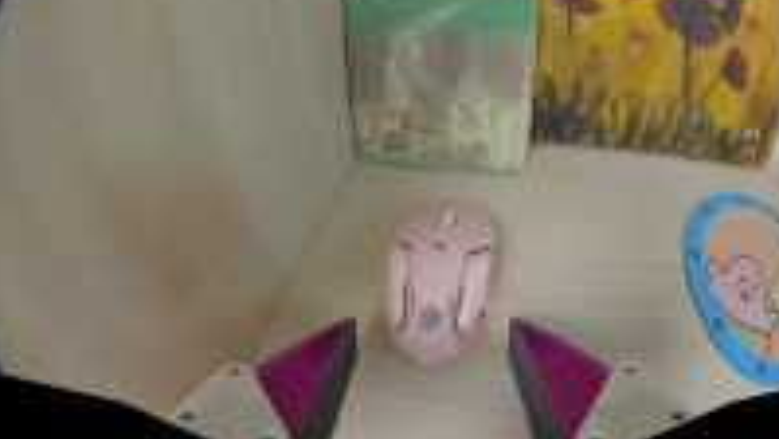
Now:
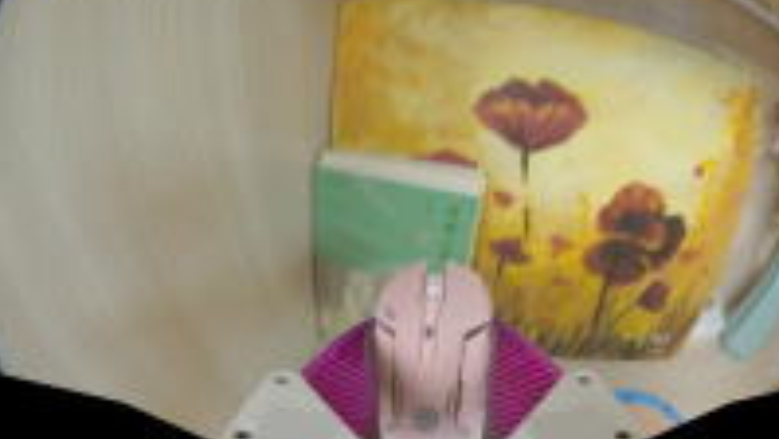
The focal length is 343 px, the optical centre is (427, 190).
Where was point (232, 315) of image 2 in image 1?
[236, 38]
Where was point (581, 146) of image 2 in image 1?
out of view
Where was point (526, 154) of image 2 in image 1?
out of view
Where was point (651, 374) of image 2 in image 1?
[751, 182]
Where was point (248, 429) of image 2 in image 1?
on the gripper
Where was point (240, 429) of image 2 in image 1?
on the gripper
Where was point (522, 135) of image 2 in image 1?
out of view
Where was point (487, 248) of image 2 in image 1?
out of view
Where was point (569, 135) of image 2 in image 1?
out of view
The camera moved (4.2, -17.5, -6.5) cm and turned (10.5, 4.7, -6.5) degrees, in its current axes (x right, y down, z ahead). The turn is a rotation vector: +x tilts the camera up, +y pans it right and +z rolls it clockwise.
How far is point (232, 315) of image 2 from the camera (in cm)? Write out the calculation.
In image 1: (236, 38)
Lens distortion: too large to triangulate
Depth by eye: about 23.5 cm
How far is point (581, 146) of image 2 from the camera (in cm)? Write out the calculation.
In image 1: out of view, so can't triangulate
Depth by eye: about 30.9 cm
